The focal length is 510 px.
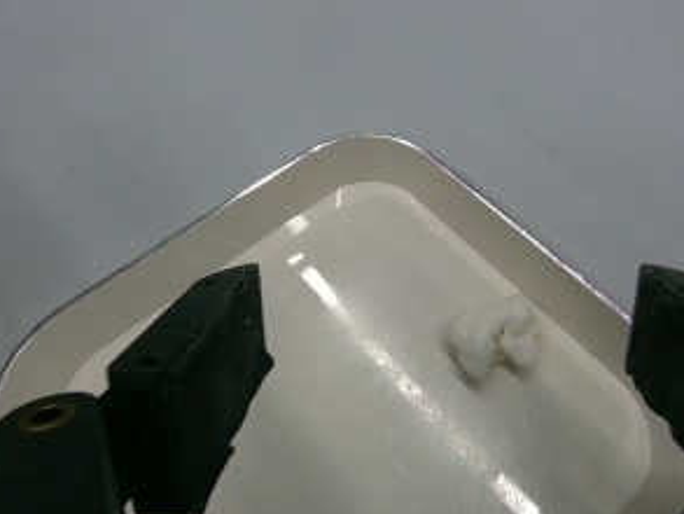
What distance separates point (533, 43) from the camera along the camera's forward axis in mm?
220

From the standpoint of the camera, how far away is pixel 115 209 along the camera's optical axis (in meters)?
0.208

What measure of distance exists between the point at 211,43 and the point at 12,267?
136mm

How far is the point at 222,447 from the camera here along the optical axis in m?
0.079

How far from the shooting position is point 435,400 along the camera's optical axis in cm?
14.2

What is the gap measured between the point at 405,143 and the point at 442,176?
0.018m

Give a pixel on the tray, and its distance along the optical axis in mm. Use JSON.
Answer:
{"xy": [374, 447], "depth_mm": 138}

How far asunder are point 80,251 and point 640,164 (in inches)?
8.25

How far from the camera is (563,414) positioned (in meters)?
0.133

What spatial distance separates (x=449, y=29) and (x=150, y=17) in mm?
158

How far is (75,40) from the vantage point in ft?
0.914

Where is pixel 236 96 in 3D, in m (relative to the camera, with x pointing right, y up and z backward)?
(-0.046, 0.071, -0.233)

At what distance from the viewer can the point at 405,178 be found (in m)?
0.180

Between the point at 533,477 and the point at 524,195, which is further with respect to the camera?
the point at 524,195

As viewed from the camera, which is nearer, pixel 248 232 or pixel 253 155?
pixel 248 232

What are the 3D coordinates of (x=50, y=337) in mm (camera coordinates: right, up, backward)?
(-86, -24, -161)

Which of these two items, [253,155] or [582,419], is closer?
[582,419]

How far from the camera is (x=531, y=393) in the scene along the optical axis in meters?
0.137
